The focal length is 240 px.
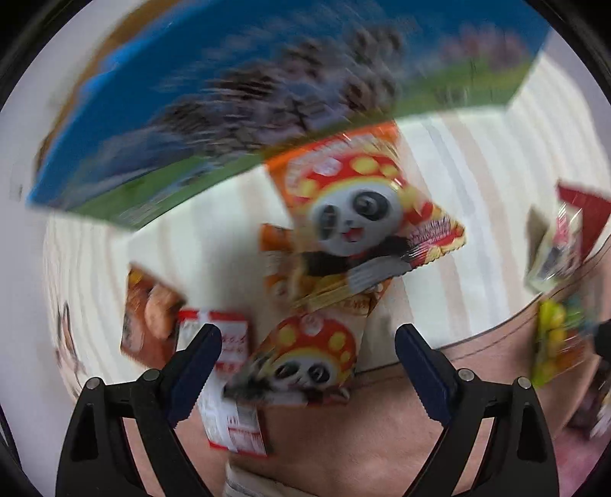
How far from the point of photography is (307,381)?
0.417 ft

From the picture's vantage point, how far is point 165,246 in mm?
156

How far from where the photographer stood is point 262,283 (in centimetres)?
14.1

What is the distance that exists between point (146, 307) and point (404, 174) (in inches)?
8.31

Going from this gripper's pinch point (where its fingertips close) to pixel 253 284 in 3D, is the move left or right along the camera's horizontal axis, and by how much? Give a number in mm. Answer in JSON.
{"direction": "left", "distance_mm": 33}

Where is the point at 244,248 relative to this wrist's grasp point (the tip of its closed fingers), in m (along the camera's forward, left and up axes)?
(0.013, 0.040, 0.042)

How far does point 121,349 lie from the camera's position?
0.524ft

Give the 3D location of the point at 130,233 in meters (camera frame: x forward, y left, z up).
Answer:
(0.165, 0.160, 0.024)

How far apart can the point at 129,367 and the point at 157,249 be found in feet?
0.410

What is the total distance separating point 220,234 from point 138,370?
158 mm

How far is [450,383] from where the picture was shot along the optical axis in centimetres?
6.2

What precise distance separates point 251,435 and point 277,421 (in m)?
0.031

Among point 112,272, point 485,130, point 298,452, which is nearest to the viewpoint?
point 485,130

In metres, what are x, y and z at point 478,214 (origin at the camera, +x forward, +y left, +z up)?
(0.113, -0.104, 0.028)

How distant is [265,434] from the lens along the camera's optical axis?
5.50 inches

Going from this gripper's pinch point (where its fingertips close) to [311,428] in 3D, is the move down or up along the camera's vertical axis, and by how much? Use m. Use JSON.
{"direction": "down", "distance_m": 0.085}

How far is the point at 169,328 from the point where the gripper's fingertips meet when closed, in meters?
0.110

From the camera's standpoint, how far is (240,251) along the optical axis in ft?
0.473

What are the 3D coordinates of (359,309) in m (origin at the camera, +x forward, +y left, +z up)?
(0.127, -0.029, -0.028)

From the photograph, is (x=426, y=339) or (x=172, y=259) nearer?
(x=426, y=339)

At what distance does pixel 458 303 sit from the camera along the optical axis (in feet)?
0.382

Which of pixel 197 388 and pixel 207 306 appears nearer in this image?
pixel 197 388

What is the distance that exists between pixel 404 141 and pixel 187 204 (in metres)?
0.156

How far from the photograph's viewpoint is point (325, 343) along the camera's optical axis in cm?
12.6

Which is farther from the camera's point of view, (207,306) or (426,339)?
(207,306)

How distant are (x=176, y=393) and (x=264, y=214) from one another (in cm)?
11.1

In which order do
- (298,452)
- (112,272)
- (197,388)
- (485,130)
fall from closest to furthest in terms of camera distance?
(197,388), (485,130), (298,452), (112,272)
